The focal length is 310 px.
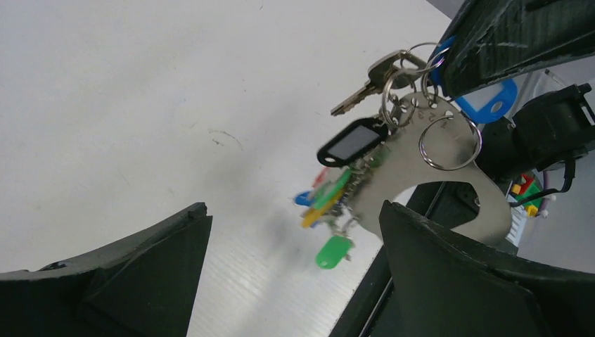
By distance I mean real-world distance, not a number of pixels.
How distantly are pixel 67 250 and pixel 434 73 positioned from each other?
1.107 ft

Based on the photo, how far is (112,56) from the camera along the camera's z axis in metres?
0.373

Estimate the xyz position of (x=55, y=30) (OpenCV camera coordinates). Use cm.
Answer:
(-29.1, -16.6, 36.9)

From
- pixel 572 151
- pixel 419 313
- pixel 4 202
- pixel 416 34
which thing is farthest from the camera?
pixel 416 34

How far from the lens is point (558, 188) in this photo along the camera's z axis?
16.86 inches

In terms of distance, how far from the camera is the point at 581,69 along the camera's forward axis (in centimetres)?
61.0

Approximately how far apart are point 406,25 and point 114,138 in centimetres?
49.3

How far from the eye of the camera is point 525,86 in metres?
0.548

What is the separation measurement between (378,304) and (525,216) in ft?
0.854

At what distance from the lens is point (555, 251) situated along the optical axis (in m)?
0.408

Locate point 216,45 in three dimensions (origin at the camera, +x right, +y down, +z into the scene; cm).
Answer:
(-11.0, -16.7, 41.7)

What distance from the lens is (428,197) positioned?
0.415 metres

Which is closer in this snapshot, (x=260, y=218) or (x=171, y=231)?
(x=171, y=231)

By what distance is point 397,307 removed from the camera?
343 mm

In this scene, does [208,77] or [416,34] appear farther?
[416,34]

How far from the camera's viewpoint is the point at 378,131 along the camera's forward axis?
0.473ft

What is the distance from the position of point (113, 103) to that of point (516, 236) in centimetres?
54.1

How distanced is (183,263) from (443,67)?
0.124 m

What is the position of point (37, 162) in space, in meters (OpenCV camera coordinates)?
(-0.263, -0.006, 0.309)

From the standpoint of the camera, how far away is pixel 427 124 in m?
0.139

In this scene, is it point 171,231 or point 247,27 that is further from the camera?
point 247,27

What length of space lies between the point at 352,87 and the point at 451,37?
1.113 feet

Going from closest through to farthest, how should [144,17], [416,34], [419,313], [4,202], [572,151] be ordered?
1. [419,313]
2. [4,202]
3. [572,151]
4. [144,17]
5. [416,34]
